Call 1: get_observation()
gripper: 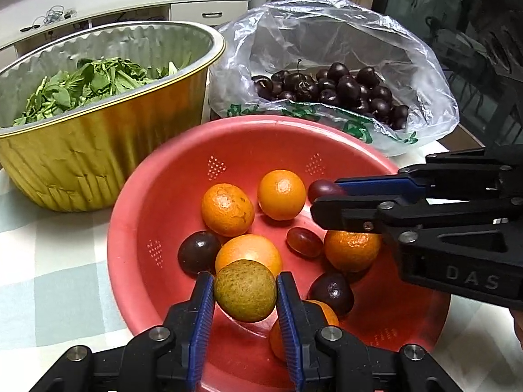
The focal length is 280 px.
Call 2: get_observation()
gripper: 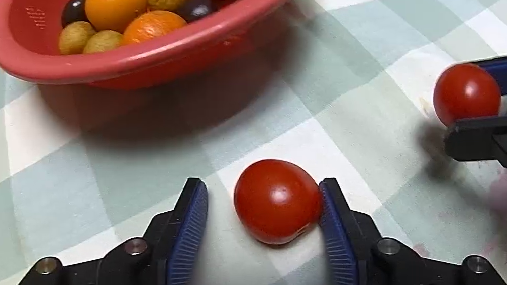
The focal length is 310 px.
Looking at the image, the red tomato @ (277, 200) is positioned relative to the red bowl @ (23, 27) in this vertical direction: down.
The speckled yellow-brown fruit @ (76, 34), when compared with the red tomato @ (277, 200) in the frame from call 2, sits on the left.
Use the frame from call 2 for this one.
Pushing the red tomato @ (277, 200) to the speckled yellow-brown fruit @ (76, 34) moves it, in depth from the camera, farther
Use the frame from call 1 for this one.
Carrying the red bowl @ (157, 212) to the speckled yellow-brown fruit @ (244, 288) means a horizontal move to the right in the frame.
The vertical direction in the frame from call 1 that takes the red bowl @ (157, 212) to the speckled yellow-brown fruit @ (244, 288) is down.
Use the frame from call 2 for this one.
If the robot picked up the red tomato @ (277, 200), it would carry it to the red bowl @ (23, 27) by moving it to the left in the frame.
